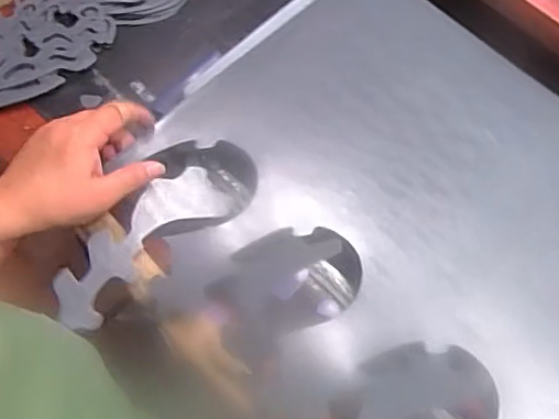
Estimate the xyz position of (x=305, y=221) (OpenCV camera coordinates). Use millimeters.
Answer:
(21, 10, 516)

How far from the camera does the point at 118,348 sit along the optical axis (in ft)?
1.591

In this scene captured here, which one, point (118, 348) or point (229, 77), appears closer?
point (118, 348)

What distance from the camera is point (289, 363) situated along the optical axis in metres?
0.476

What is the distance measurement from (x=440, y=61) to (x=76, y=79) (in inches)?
13.57

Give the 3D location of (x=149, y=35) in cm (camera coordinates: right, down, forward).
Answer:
(-13.0, -17.3, 62.8)

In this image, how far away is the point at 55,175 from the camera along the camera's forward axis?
0.445 m

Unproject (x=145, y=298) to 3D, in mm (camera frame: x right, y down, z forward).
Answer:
(-105, 70, 502)

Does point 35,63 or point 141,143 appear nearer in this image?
point 141,143

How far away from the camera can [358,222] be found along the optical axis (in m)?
0.514

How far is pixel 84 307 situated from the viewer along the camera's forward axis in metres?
0.494

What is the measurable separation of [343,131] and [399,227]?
0.321ft

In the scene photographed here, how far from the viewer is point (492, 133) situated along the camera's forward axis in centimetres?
56.2

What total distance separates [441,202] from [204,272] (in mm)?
203

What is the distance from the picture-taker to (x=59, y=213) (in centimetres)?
45.5

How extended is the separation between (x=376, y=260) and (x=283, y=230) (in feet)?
0.255

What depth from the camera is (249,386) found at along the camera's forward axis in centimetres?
47.1

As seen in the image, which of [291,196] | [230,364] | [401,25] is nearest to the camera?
[230,364]

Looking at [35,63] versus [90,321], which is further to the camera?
[35,63]

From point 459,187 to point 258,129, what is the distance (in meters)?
0.177

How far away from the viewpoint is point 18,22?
626mm

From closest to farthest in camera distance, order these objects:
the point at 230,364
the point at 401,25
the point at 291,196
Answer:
the point at 230,364 → the point at 291,196 → the point at 401,25

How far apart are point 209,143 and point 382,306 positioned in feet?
0.643
